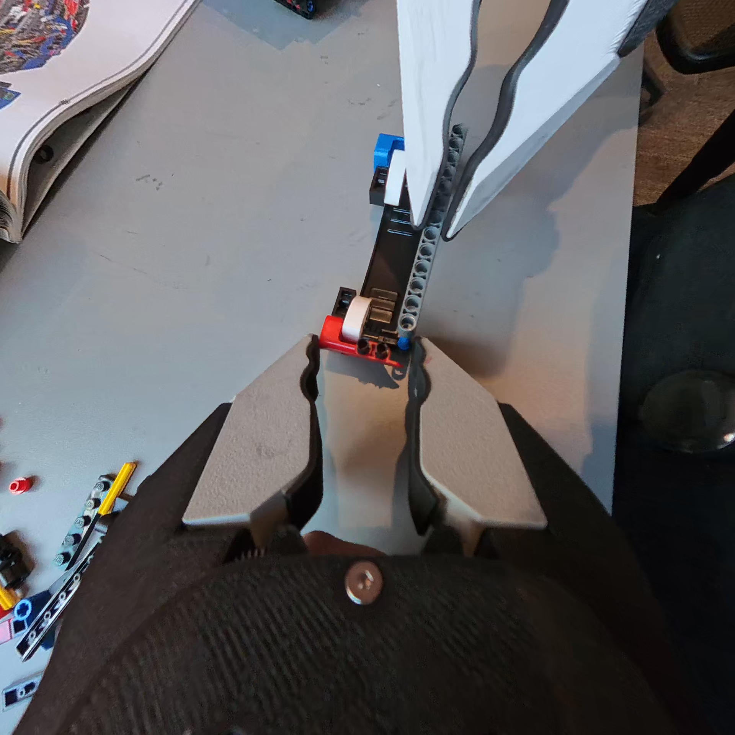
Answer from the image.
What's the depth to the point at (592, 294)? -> 15.8 cm.
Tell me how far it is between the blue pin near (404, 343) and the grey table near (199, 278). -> 12.3 cm.
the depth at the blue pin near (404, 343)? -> 13.3 cm.
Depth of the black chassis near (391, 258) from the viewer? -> 16.5 cm.
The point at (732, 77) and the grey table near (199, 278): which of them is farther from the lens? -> The point at (732, 77).
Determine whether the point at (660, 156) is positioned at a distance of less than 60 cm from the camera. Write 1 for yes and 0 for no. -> 0
